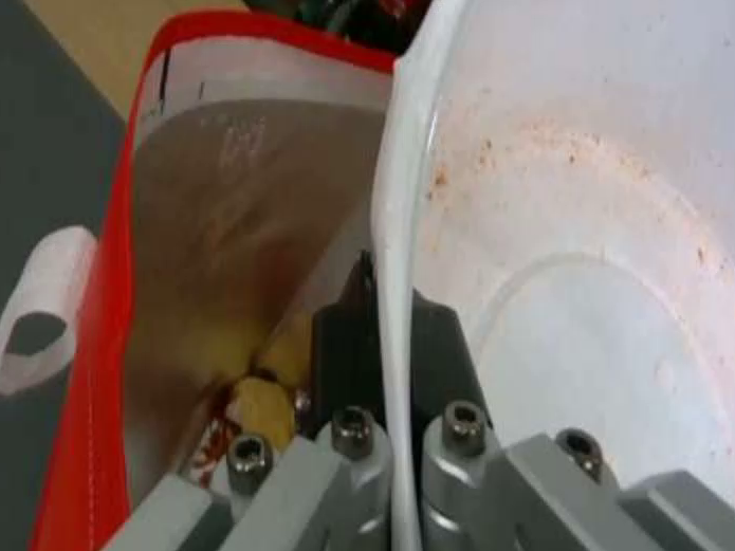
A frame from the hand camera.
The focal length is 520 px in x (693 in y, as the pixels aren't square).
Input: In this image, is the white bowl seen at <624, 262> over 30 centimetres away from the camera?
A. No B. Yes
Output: A
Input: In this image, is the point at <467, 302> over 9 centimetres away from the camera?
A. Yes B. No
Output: A
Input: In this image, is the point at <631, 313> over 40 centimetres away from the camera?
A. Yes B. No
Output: B
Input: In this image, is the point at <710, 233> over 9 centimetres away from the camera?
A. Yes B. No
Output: A
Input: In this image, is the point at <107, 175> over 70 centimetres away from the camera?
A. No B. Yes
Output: A
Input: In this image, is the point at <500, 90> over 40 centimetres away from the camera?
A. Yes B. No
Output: B
